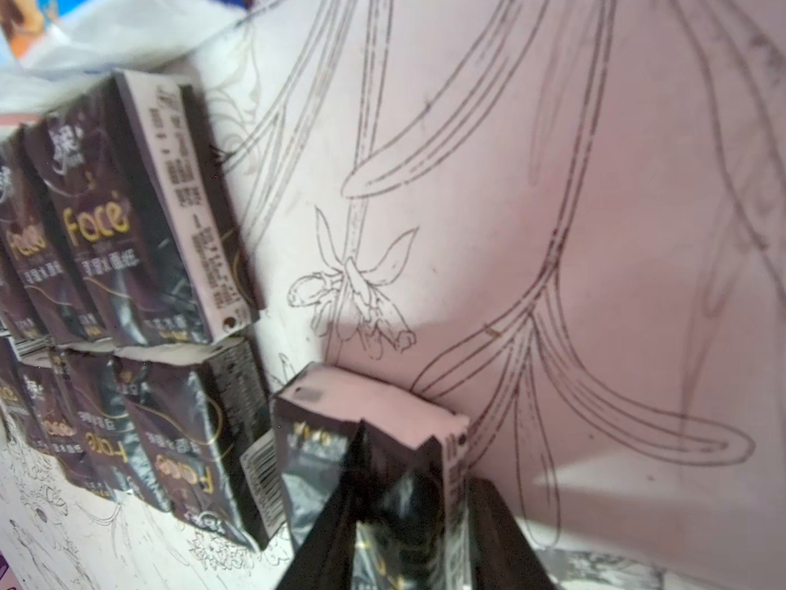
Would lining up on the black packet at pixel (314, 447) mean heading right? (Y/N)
N
